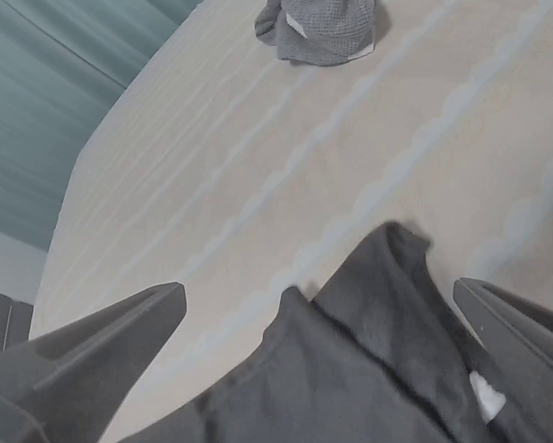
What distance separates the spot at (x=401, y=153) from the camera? 17.5cm
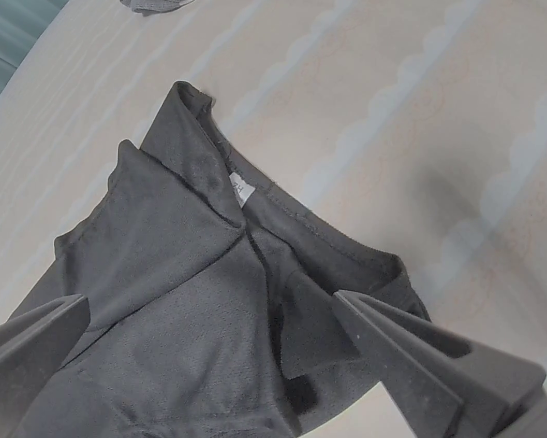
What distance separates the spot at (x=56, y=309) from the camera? 6.4cm
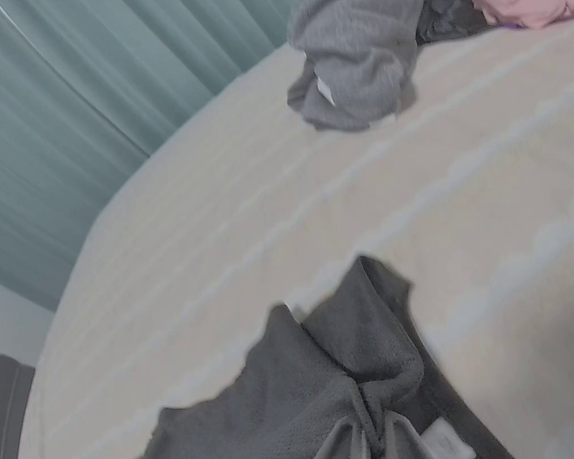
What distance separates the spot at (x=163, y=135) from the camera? 144.5cm
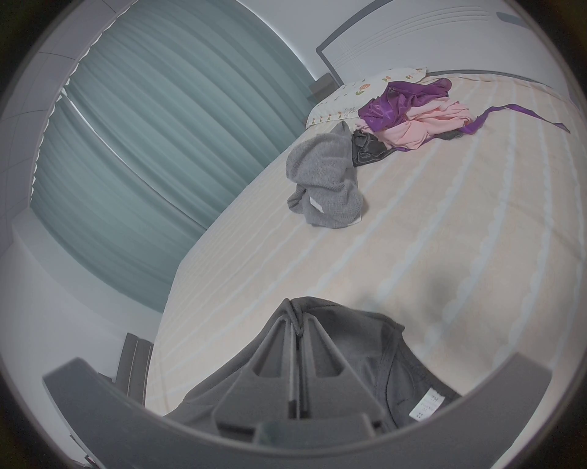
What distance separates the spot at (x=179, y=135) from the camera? 98.8cm
